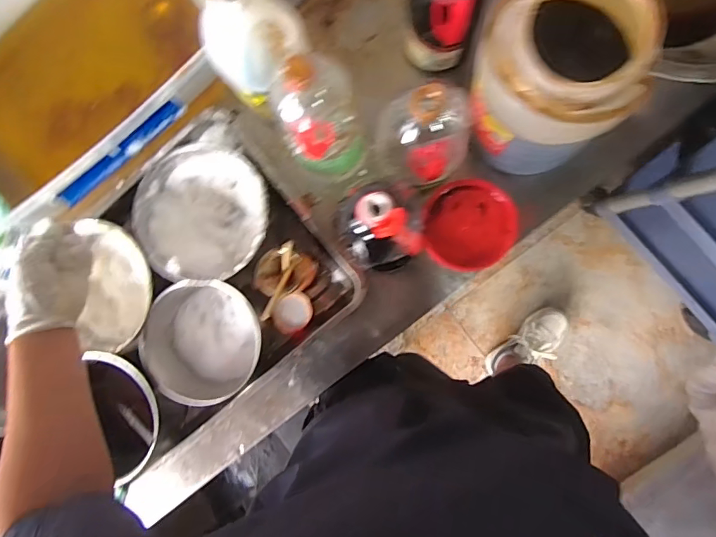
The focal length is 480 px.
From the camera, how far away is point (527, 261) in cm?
149.5

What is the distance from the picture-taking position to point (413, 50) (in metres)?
0.72

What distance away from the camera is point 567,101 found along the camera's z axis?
0.48m

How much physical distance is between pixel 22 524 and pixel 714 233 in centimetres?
122.9

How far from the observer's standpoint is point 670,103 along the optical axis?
731mm

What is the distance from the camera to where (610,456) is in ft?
4.76

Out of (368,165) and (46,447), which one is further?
(368,165)

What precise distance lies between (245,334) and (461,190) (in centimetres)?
40.8

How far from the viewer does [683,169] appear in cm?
107.5

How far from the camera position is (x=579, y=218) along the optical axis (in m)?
1.50

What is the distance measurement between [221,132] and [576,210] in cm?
113.9

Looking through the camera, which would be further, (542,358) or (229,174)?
(542,358)

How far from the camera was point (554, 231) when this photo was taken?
59.10 inches

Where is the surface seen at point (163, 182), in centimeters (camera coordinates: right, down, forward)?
(-29.1, -12.8, 70.0)

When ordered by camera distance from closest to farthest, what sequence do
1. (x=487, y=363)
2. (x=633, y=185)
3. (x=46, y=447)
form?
1. (x=46, y=447)
2. (x=633, y=185)
3. (x=487, y=363)

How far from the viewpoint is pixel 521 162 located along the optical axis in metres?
0.69

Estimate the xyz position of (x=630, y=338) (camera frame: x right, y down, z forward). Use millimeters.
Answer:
(776, 200, 1432)

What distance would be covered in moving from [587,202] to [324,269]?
963mm

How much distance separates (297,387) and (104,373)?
0.34 m

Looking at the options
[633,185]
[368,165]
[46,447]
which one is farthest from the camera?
[633,185]

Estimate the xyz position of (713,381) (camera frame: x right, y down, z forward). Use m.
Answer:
(0.233, 0.074, 0.333)

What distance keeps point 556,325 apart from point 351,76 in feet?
3.05
